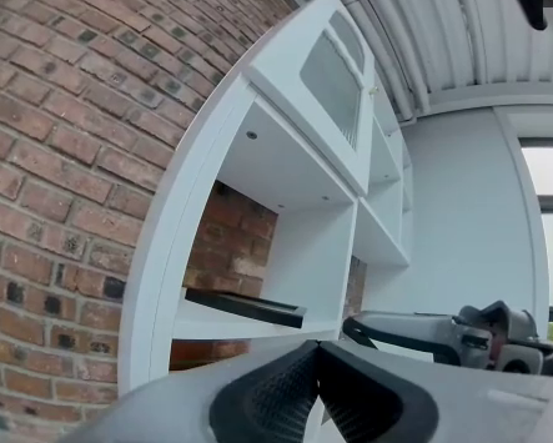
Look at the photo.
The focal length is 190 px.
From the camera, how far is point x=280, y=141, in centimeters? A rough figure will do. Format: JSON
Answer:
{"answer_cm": 26}
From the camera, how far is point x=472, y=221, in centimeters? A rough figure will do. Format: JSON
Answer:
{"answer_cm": 77}
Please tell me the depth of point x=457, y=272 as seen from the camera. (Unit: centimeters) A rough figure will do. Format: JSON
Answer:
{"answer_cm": 73}
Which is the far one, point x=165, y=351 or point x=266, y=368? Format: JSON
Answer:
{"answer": "point x=165, y=351"}
